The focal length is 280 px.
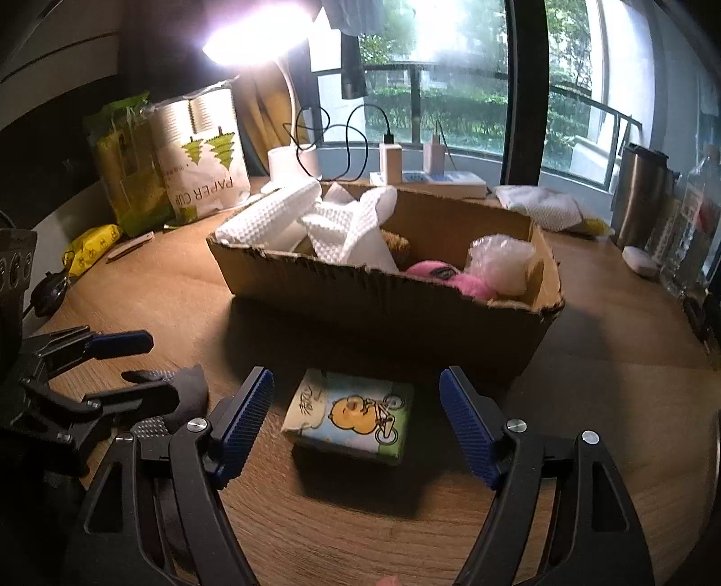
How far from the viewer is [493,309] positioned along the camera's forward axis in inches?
5.02

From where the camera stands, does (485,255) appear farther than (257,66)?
No

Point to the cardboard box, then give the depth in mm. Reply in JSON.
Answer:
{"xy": [383, 307], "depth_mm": 163}

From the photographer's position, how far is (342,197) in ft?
0.866

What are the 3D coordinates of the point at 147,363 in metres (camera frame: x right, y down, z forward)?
(-0.184, 0.060, 0.188)

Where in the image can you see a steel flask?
(639, 198)

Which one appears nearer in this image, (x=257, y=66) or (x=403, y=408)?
(x=403, y=408)

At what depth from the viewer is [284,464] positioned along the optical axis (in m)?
0.134

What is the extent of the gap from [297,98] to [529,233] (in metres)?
0.430

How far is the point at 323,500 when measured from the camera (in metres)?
0.117

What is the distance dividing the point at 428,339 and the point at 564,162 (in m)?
2.120

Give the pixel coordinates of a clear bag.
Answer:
[495, 261]

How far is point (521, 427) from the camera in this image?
68 mm

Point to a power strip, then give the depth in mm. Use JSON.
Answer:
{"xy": [428, 178], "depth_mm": 404}

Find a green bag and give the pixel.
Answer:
[121,166]

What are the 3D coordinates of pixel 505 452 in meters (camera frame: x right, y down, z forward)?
(0.044, 0.046, 0.063)

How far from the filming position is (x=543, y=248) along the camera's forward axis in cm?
17.0

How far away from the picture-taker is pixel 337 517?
0.358 ft

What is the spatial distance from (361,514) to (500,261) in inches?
7.10

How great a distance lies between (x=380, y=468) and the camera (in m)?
0.130

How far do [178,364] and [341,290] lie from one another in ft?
0.497

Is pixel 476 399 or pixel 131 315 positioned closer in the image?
pixel 476 399

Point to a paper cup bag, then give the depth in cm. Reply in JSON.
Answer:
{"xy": [203, 153], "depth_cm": 34.0}
